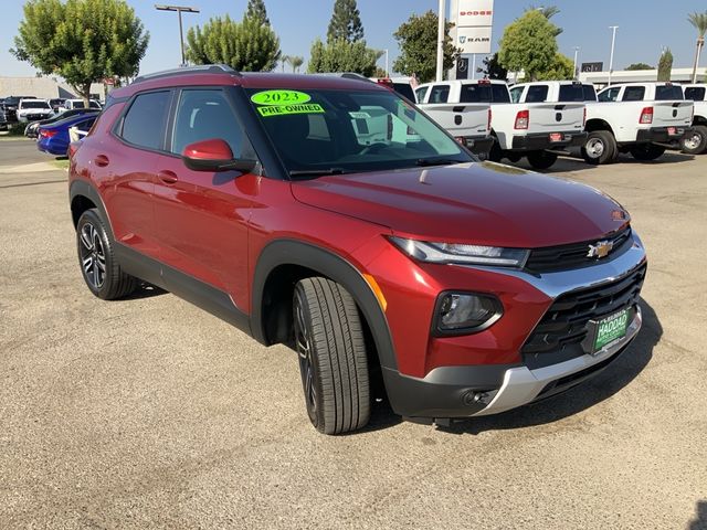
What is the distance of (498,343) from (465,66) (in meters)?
27.7

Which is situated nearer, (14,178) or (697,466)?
(697,466)

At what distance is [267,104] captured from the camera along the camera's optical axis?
3.32 metres

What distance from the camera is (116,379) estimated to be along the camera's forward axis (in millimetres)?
3564

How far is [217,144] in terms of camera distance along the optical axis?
9.82 feet

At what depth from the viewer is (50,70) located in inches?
1164

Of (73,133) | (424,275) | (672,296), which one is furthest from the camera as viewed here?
(73,133)

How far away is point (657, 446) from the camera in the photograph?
284 centimetres

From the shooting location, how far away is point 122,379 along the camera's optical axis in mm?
3566

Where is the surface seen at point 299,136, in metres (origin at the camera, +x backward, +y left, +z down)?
(-3.27, 0.30, -0.71)

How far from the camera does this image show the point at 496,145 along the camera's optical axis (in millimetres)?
13031

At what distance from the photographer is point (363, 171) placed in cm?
314

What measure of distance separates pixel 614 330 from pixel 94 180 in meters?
3.81

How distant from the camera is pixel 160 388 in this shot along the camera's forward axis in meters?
3.46

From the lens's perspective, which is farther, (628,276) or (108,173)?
(108,173)

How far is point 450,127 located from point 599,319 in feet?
31.5

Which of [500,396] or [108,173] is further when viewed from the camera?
[108,173]

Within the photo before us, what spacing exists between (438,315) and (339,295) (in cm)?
54

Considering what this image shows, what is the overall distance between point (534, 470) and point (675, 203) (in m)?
8.07

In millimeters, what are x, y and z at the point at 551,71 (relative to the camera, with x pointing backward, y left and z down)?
(-45688, -15284, -14943)

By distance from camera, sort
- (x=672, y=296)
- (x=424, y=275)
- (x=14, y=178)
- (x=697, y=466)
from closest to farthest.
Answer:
(x=424, y=275)
(x=697, y=466)
(x=672, y=296)
(x=14, y=178)

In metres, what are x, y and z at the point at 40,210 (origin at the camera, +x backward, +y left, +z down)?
(-9.23, 4.87, -0.85)

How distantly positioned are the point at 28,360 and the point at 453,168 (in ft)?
9.65
